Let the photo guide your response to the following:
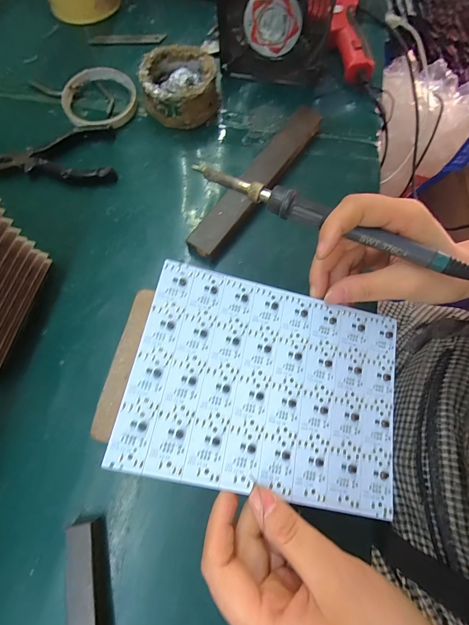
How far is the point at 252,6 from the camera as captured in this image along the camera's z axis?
0.315 metres

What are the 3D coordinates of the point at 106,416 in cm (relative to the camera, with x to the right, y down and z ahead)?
(-10.2, 8.3, 25.0)

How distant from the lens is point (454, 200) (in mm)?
971

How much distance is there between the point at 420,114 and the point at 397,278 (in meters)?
0.590

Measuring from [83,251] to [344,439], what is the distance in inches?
11.09

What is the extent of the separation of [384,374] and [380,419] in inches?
1.18

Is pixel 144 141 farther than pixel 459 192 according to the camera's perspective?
No

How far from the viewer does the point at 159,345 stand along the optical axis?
192 mm

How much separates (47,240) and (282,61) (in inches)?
13.30

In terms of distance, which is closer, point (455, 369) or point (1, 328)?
point (1, 328)

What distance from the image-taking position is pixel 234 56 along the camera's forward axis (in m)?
0.368

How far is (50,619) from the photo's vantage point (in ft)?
0.700

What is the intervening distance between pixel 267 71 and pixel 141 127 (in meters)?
0.167

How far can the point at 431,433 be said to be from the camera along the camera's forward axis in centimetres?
27.6

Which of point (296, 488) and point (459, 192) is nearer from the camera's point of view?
point (296, 488)

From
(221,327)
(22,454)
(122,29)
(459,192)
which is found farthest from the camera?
(459,192)

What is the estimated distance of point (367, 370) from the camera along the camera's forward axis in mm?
212

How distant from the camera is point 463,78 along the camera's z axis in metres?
0.760

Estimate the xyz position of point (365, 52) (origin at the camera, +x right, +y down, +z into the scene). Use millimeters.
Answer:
(151, -300, 362)

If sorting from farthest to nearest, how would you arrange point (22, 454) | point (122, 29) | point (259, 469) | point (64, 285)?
1. point (122, 29)
2. point (64, 285)
3. point (22, 454)
4. point (259, 469)

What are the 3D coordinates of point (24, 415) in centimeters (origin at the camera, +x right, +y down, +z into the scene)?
(-17.5, 8.6, 26.2)

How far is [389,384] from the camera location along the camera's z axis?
0.690 ft

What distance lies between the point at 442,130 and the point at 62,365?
30.65 inches
